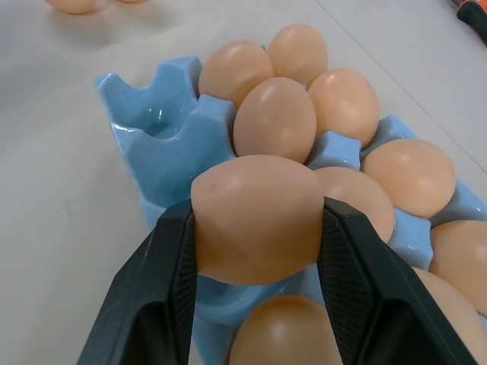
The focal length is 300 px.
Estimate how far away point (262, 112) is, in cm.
13.5
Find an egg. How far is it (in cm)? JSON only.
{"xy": [257, 203], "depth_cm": 7.9}
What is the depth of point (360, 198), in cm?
11.3
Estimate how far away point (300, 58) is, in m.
0.178
